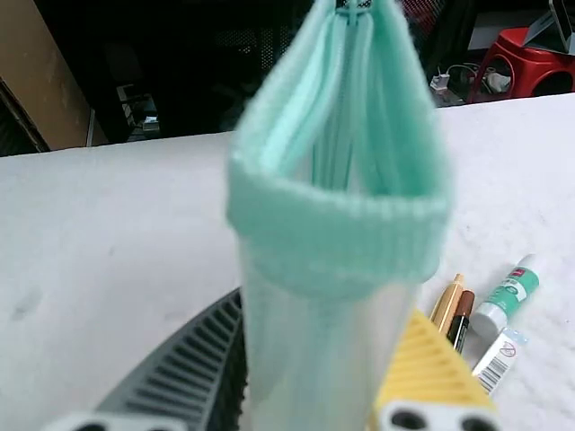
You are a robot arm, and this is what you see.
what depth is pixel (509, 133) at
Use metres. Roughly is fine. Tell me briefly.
That's 0.45 meters.
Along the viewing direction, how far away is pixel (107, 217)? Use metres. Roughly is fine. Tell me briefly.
Its depth is about 0.37 meters.
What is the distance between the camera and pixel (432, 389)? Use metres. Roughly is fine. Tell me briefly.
Looks like 0.09 meters.
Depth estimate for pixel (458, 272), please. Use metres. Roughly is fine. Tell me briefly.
I'd say 0.31 meters.
